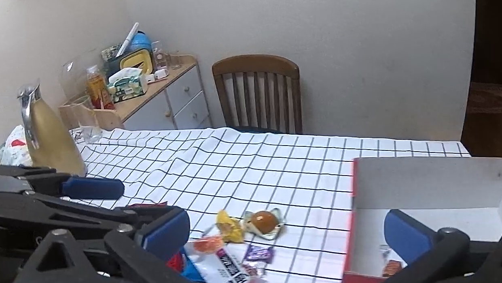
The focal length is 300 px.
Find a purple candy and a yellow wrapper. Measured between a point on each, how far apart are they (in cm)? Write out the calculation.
Purple candy: at (259, 254), depth ≈ 42.3 cm
Yellow wrapper: at (230, 224), depth ≈ 44.9 cm
Offset across the image ≈ 6.0 cm
Depth offset = 44.9 − 42.3 = 2.6 cm
Total distance = √(offset across the image² + depth offset²) = √(6.0² + 2.6²) = 6.5 cm
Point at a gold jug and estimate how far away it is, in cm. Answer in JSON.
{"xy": [52, 141], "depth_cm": 56.4}
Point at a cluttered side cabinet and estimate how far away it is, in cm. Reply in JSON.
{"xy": [165, 105], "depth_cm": 111.3}
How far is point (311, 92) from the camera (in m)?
1.336
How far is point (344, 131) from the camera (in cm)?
140.2
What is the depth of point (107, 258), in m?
0.074
